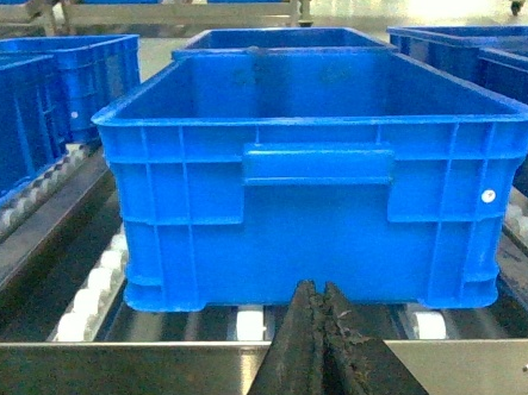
> At what distance from the camera does the large blue crate seen at (271, 168) appear?
Approximately 13 in.
